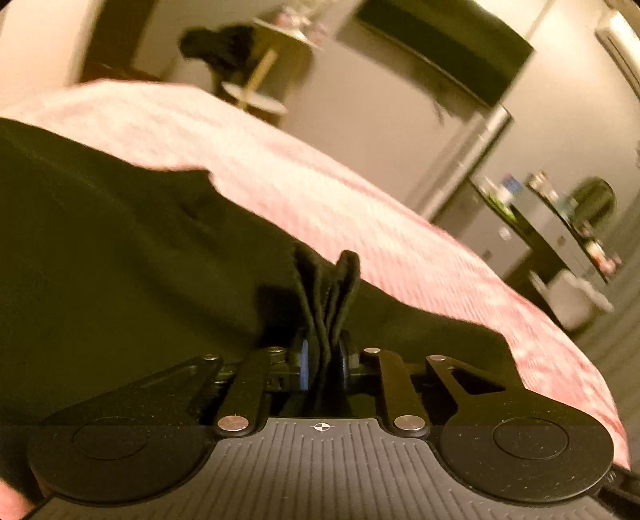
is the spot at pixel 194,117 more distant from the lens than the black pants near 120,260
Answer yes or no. yes
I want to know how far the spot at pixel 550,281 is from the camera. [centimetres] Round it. Close to 156 centimetres.
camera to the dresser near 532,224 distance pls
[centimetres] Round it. 143 centimetres.
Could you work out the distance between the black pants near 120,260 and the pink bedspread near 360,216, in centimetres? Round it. Somewhere around 31 centimetres.
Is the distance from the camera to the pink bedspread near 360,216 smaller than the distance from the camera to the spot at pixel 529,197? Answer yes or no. yes
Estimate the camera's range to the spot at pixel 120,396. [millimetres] 62 millimetres, roughly.
